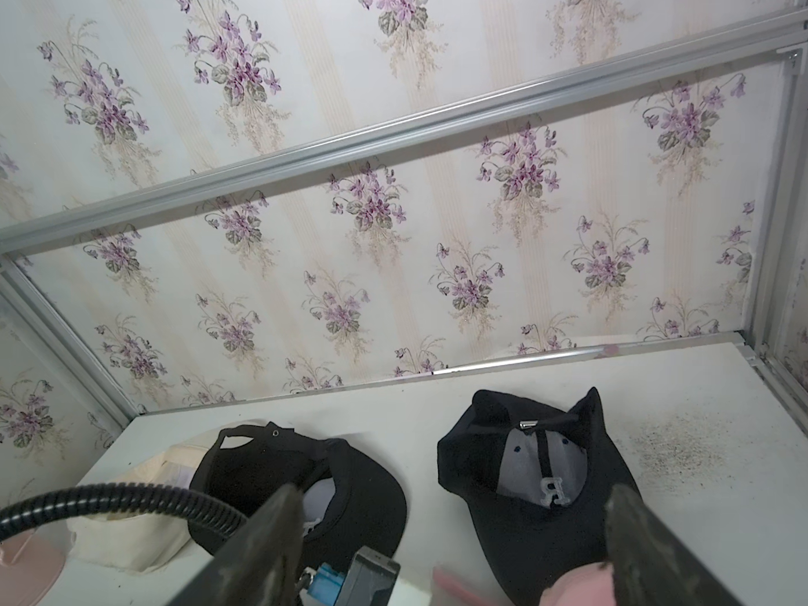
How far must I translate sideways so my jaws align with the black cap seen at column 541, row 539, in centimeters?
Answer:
9.7cm right
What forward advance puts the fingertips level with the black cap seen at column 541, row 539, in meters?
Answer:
0.192m
